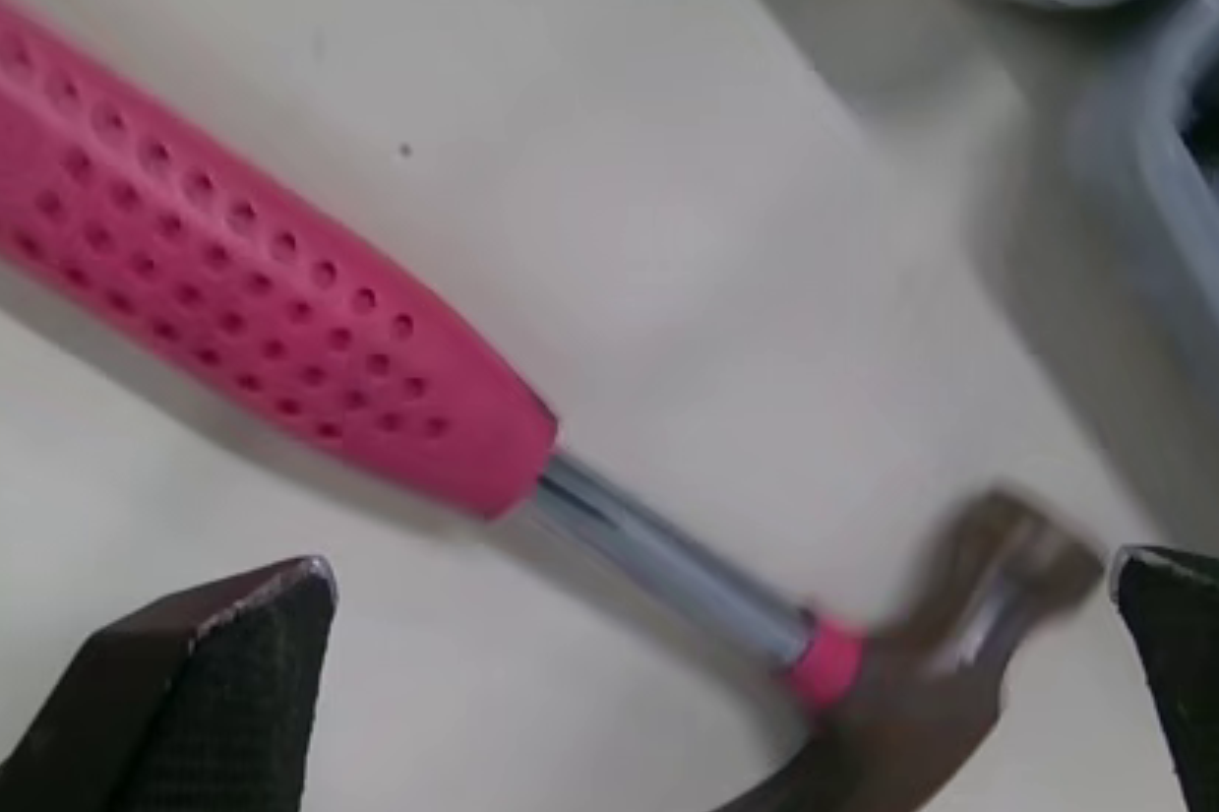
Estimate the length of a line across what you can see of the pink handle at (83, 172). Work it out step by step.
True size ≈ 2.0 cm
Opposite edges: (18, 266), (139, 92)
Apparent size = √((139 − 18)² + (266 − 92)²) = 212 px
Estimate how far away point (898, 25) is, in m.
0.130
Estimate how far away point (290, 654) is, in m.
0.092
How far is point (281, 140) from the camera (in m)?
0.119
